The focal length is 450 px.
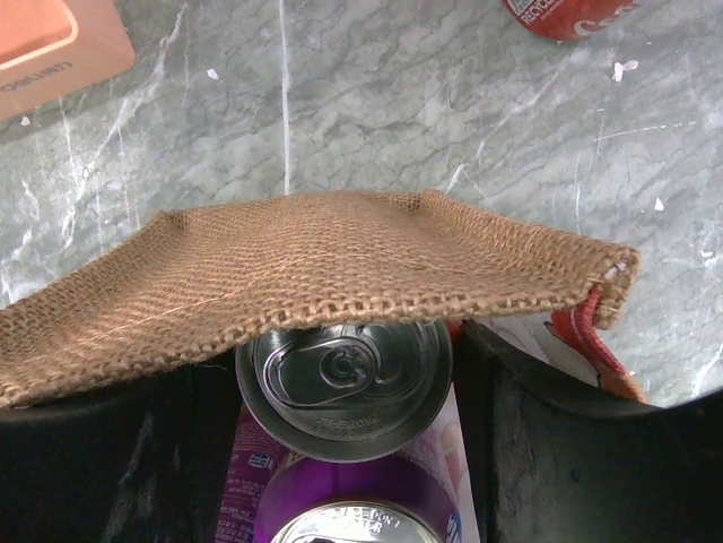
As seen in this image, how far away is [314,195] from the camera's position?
21.0cm

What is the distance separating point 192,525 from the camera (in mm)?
96

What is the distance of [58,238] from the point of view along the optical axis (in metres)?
0.221

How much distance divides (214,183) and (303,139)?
49 millimetres

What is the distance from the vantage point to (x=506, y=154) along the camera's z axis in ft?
0.695

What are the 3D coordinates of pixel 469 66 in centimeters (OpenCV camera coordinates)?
(4.6, -9.3, 20.4)

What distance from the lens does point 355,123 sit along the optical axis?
20.9 cm

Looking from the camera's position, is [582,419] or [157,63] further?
[157,63]

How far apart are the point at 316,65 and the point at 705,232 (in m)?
0.207

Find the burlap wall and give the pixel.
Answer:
[305, 272]

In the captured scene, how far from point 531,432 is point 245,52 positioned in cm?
19.8

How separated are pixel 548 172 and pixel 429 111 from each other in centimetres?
6.4

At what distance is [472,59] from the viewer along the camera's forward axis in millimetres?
203

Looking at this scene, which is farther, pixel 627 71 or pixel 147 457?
pixel 627 71

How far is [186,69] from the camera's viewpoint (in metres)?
0.204

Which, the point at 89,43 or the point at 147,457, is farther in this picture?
the point at 89,43

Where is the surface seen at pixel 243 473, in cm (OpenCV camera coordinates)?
(-4.7, 7.6, 16.3)

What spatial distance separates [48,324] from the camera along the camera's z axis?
0.110 meters
